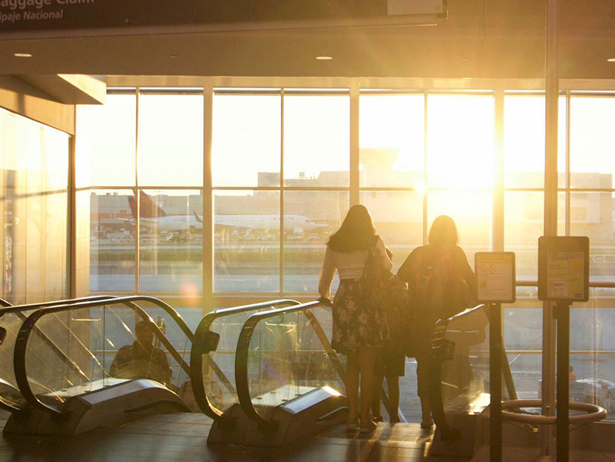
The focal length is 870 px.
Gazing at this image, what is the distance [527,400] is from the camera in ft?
16.2

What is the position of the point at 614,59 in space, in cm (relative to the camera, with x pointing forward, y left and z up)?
(755, -270, 151)

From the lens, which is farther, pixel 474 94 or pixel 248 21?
pixel 474 94

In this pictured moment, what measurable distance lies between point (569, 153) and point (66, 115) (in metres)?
8.85

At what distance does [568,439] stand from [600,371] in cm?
122

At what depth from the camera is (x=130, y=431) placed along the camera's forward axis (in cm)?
570

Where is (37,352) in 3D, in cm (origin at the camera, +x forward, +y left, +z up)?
(624, 192, -87)

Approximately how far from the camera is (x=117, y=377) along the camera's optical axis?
664 cm

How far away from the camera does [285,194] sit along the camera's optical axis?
16089mm

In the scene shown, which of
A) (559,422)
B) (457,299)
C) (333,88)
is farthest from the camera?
(333,88)

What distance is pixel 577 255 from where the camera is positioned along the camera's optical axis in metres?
4.15

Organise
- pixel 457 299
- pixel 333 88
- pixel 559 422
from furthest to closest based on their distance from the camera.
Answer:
pixel 333 88, pixel 457 299, pixel 559 422

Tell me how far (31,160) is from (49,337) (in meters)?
7.13

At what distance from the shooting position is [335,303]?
18.7ft

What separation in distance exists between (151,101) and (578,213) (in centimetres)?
819

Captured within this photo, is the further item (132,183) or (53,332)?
(132,183)

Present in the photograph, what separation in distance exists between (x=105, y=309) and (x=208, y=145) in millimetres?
9146

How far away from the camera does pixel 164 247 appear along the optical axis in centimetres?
1633

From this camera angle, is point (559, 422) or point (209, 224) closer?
point (559, 422)

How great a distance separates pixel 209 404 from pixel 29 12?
2.56 metres

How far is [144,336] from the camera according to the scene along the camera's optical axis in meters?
7.07

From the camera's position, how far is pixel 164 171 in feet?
52.9

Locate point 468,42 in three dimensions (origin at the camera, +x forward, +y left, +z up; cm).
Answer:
(706, -132, 154)
